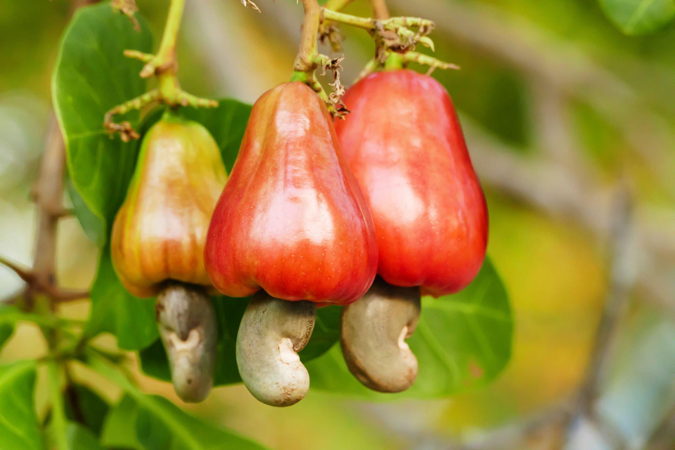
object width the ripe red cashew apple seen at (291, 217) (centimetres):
4.5
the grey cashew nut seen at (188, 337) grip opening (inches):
0.7
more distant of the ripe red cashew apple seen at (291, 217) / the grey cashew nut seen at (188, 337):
grey cashew nut
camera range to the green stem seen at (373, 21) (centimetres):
32.8
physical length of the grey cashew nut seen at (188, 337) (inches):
1.5
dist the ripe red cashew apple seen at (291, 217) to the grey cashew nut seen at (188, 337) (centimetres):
7.3
